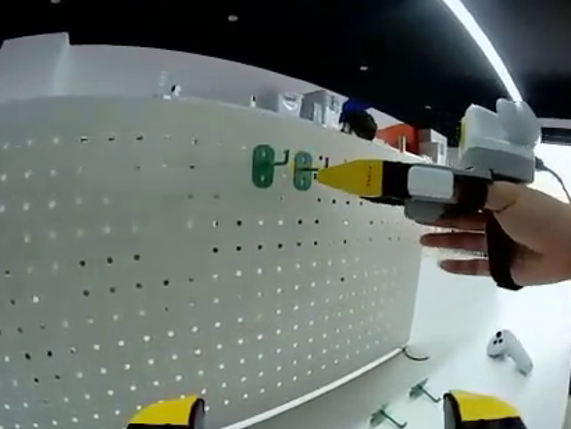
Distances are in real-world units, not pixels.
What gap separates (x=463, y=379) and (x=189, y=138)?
53.6 cm

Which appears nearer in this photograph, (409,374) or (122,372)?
(122,372)

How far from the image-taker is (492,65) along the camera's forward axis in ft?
7.038

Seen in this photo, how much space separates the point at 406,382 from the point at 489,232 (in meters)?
0.318

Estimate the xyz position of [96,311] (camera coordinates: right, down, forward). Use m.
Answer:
(-0.172, 0.077, 0.213)

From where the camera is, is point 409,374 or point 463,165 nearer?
point 463,165

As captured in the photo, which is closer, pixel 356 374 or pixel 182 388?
pixel 182 388

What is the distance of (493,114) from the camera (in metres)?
0.195

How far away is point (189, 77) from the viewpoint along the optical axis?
2.590 meters

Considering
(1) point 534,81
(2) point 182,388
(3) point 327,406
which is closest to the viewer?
(2) point 182,388

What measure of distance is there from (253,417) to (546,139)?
5.989 meters

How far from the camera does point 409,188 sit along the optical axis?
197 mm

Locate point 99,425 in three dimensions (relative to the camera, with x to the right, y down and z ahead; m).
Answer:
(-0.206, 0.201, 0.199)

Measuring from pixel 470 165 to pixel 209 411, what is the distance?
1.216 ft

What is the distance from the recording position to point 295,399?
0.351 metres

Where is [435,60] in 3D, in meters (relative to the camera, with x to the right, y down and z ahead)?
(1.661, -1.912, 2.807)

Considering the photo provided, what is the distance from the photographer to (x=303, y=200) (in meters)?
0.339

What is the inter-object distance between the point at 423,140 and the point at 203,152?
490.1 cm

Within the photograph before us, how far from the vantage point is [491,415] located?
0.062 meters

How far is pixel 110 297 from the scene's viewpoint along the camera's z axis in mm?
221

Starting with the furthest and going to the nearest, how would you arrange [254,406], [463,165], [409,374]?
[409,374] → [254,406] → [463,165]

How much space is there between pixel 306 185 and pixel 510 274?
9.27 inches

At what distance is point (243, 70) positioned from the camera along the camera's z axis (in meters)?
2.911
